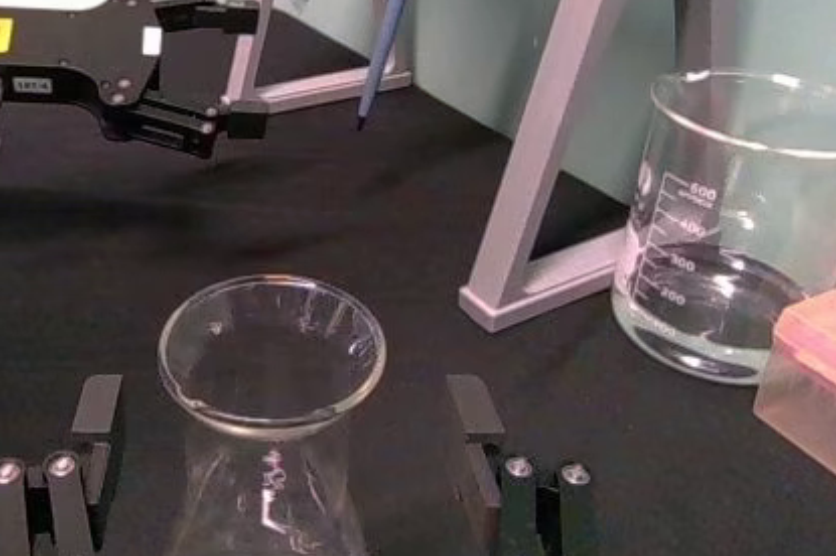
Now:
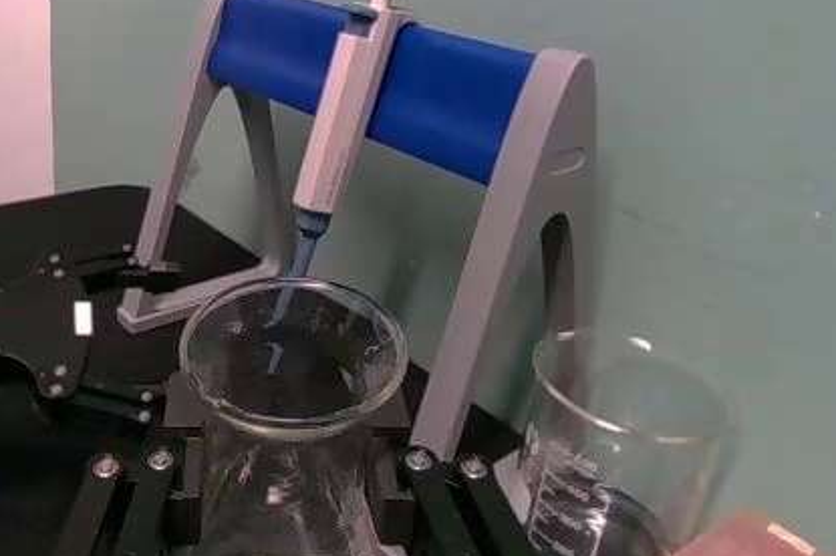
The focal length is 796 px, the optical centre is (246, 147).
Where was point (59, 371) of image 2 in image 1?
[122, 84]
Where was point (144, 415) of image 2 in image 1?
[206, 127]
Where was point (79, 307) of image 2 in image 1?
[149, 31]
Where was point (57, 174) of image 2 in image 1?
hidden
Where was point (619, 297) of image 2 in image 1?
[772, 40]
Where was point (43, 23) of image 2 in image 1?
out of view
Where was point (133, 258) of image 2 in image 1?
out of view
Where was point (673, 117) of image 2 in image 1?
out of view
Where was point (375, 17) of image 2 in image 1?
out of view
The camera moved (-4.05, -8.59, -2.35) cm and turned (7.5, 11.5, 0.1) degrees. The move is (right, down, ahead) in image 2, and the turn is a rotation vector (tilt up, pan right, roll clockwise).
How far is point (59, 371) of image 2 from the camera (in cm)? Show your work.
Same point in image 1: (122, 84)
Lens distortion: small
Without the rotation = (122, 84) rotated by (-7.5, -11.5, -0.1) degrees = (-49, 189)
Shift in y = 189 − 371 = -182 px
Pixels from centre = 189 − 147 = 42 px
Depth = (focal length × move down − pixels from centre × move ahead) / shift = (796 × (-8.59) − 42 × (-2.35)) / (-182) = (-6837.64 − (-98.7)) / (-182) = -6738.94 / (-182) = 37.0 cm
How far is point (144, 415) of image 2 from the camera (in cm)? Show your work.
Same point in image 1: (206, 127)
Lens distortion: small
Without the rotation = (206, 127) rotated by (-7.5, -11.5, -0.1) degrees = (41, 233)
Shift in y = 233 − 415 = -182 px
Pixels from centre = 233 − 147 = 86 px
Depth = (focal length × move down − pixels from centre × move ahead) / shift = (796 × (-8.59) − 86 × (-2.35)) / (-182) = (-6837.64 − (-202.1)) / (-182) = -6635.54 / (-182) = 36.5 cm
